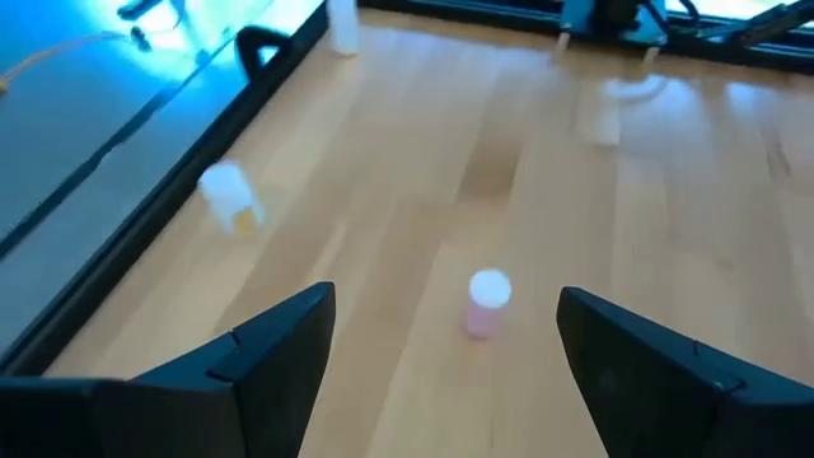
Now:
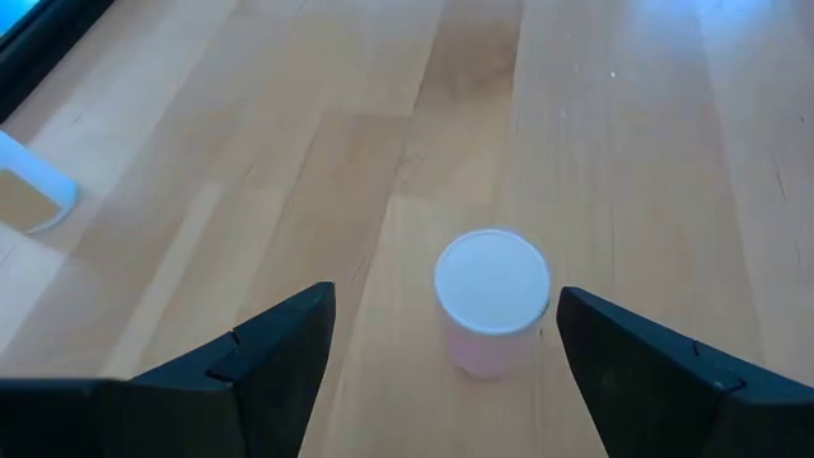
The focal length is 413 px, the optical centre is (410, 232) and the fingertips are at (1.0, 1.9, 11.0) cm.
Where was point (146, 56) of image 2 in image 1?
[300, 132]
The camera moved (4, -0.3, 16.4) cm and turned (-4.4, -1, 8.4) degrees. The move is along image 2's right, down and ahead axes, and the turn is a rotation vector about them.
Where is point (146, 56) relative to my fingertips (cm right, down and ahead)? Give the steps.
Match in image 1: (300, 132)
Lens distortion: small
Corrected for the turn = (300, 132) rotated by (4.4, 1, -8.4) degrees = (290, 115)
Shift in x = 290 - 146 = 144 px
Pixels from centre = 290 - 410 = -120 px
Depth = (focal length * move right - pixels from centre * move ahead) / shift = (413 * 4 - (-120) * 16.4) / 144 = (1652 - (-1968)) / 144 = 3620 / 144 = 25.1 cm
Right of the camera ~ -16.3 cm
Down from the camera ~ -10.8 cm
Offset = (right, down, depth) - fingertips = (-16.3, -10.8, 25.1) - (1.0, 1.9, 11.0) = (-17.3, -12.7, 14.1) cm
Would the fingertips close on that exact spot? no
